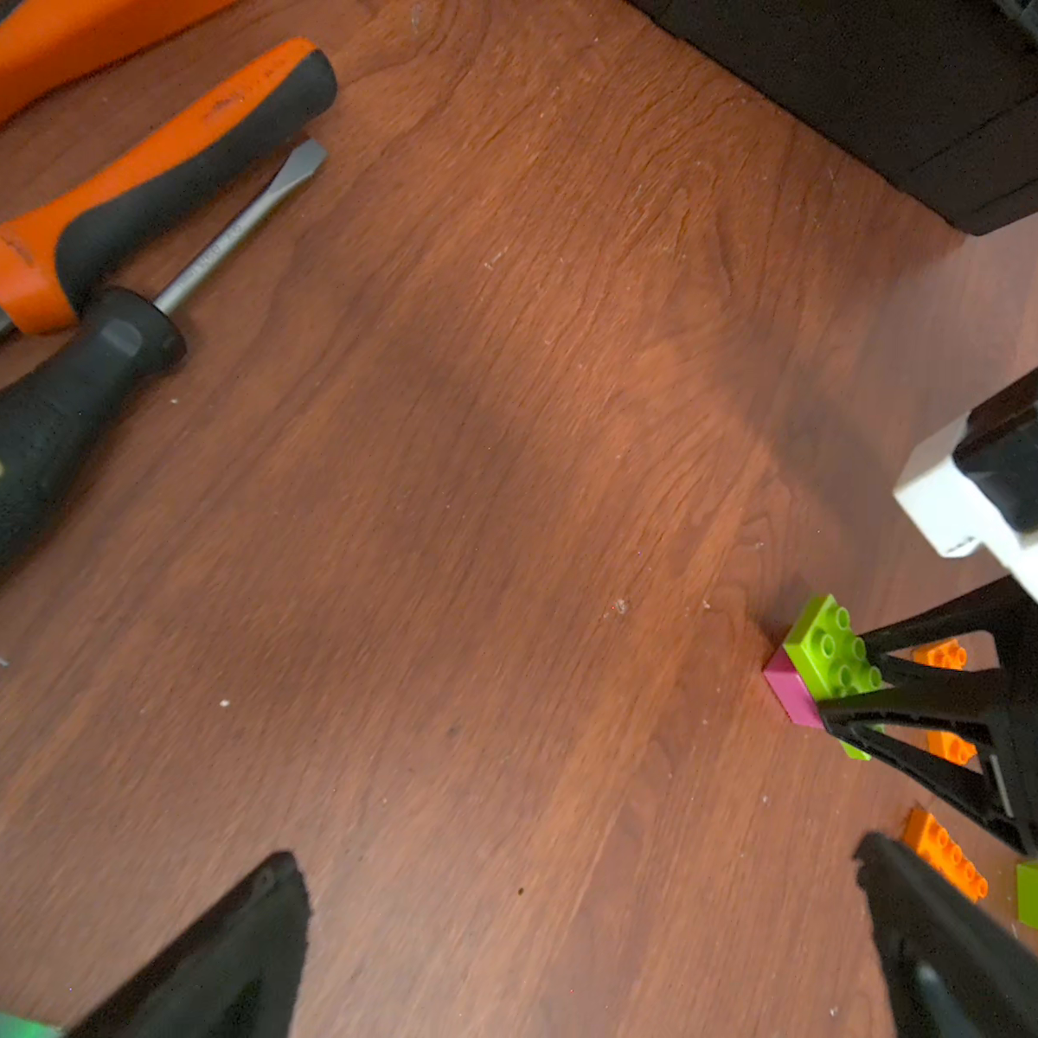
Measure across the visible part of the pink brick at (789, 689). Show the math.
Real span ≈ 3.8 cm
Edges: (771, 659), (813, 728)
Apparent span = √((813 - 771)² + (728 - 659)²) = 81 px
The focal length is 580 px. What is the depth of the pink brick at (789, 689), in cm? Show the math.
Distance from the camera = focal length · real span / apparent span = 580 · 3.8 / 81 = 27.2 cm
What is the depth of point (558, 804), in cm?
20.8
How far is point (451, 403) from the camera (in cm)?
20.0
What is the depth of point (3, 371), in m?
0.140
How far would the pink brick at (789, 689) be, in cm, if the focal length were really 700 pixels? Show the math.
Distance from the camera = focal length · real span / apparent span = 700 · 3.8 / 81 = 32.8 cm
